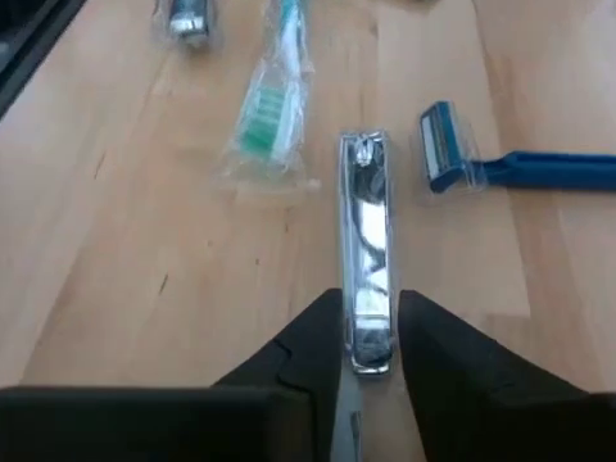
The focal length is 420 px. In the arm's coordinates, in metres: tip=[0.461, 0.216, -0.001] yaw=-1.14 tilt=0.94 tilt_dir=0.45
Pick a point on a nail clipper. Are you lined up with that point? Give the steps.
Nail clipper: at (365, 262)
Where the gripper would land if lowered vertically: (378, 305)
Gap right in the picture ≈ -0.003 m
Gap up in the picture ≈ 0.013 m
Picture right, in the arm's axes = (cos(yaw), sin(yaw)) = (cos(-1.14), sin(-1.14)) = (0.418, -0.909)
Picture up, in the arm's axes = (-sin(yaw), cos(yaw)) = (0.909, 0.418)
Move = gap right × picture right + gap up × picture up = -0.003 × (0.418, -0.909) + 0.013 × (0.909, 0.418) = (0.011, 0.008) m
Target = tip + move = (0.461, 0.216) + (0.011, 0.008) = (0.472, 0.224) m
Distance to move = √(0.011² + 0.008²) = 0.014 m
Lined up (within 0.02 m)? 0.014 < 0.02, so yes
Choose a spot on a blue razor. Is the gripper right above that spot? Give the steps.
Blue razor: at (574, 170)
Where the gripper would land if lowered vertically: (378, 305)
Gap right in the picture ≈ 0.066 m
Gap up in the picture ≈ 0.046 m
Picture right, in the arm's axes = (cos(yaw), sin(yaw)) = (cos(-1.14), sin(-1.14)) = (0.418, -0.909)
Picture up, in the arm's axes = (-sin(yaw), cos(yaw)) = (0.909, 0.418)
Move = gap right × picture right + gap up × picture up = 0.066 × (0.418, -0.909) + 0.046 × (0.909, 0.418) = (0.069, -0.041) m
Target = tip + move = (0.461, 0.216) + (0.069, -0.041) = (0.530, 0.175) m
Distance to move = √(0.069² + (-0.041)²) = 0.080 m
Lined up (within 0.02 m)? 0.080 ≥ 0.02, so no
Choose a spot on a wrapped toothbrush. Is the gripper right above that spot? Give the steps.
Wrapped toothbrush: at (268, 117)
Where the gripper would land if lowered vertically: (378, 305)
Gap right in the picture ≈ -0.034 m
Gap up in the picture ≈ 0.069 m
Picture right, in the arm's axes = (cos(yaw), sin(yaw)) = (cos(-1.14), sin(-1.14)) = (0.418, -0.909)
Picture up, in the arm's axes = (-sin(yaw), cos(yaw)) = (0.909, 0.418)
Move = gap right × picture right + gap up × picture up = -0.034 × (0.418, -0.909) + 0.069 × (0.909, 0.418) = (0.049, 0.060) m
Target = tip + move = (0.461, 0.216) + (0.049, 0.060) = (0.510, 0.276) m
Distance to move = √(0.049² + 0.060²) = 0.077 m
Lined up (within 0.02 m)? 0.077 ≥ 0.02, so no
